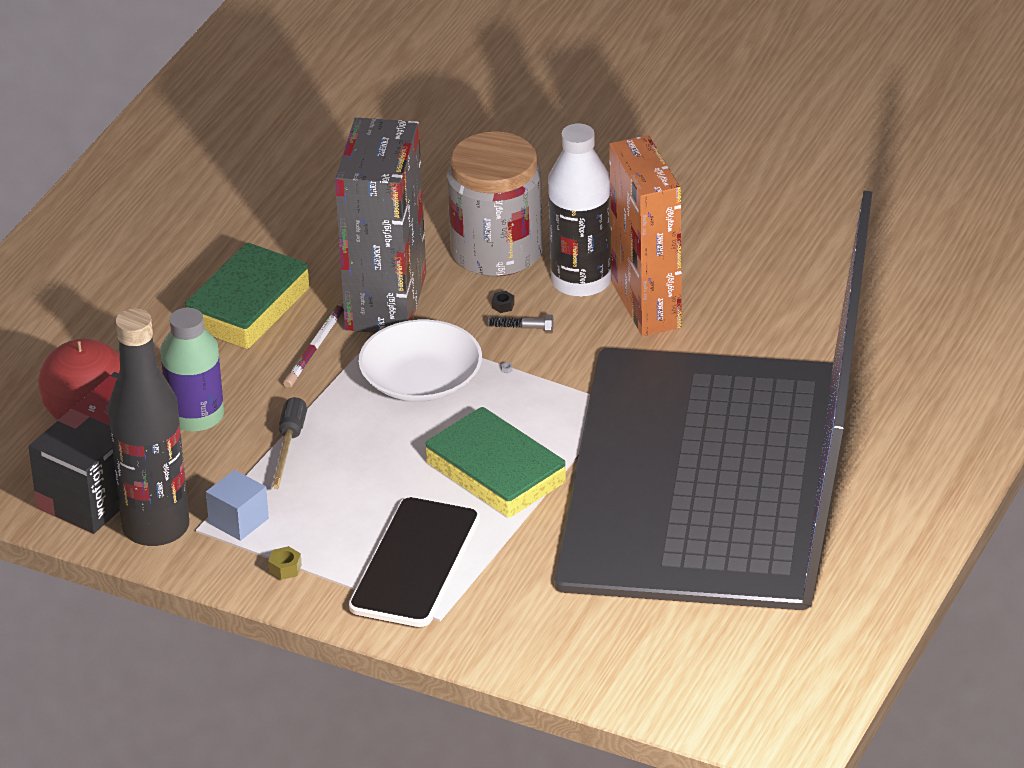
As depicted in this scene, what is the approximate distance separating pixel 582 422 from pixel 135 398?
438 mm

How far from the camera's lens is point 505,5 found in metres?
4.350

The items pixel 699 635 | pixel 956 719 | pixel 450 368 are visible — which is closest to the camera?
pixel 699 635

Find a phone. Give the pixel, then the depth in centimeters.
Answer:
(414, 562), 367.6 centimeters

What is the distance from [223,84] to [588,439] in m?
0.681

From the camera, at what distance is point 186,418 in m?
3.829

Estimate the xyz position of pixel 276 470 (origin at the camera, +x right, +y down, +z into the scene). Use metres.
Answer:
(-0.210, 0.077, 3.769)

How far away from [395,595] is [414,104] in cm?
73.8

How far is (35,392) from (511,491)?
1.564ft

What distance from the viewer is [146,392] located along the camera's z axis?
362.1 cm

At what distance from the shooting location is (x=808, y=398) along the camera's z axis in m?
3.829

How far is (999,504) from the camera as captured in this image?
12.245ft

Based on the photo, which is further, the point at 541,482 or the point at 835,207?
the point at 835,207

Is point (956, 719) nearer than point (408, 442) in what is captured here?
No

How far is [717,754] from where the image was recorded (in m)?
3.498

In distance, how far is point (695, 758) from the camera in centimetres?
349.7

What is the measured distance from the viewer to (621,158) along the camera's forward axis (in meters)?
3.866

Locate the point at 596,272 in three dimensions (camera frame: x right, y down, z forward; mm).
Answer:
(79, -104, 3961)
